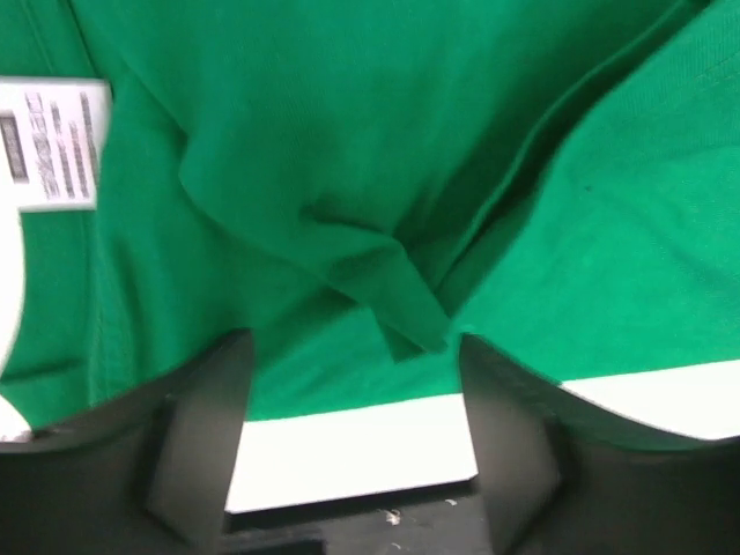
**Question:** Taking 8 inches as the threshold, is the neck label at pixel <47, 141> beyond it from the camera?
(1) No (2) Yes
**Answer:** 1

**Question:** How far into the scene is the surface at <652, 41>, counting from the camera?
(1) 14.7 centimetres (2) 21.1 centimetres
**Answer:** 1

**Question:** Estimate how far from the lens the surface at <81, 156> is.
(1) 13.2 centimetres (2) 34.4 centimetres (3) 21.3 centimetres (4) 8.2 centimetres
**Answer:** 1

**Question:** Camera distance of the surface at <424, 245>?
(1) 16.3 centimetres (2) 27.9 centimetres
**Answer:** 1

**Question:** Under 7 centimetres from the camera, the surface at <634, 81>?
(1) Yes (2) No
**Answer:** 2

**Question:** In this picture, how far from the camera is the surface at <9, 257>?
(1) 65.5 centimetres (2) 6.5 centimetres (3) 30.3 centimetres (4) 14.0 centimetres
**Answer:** 4

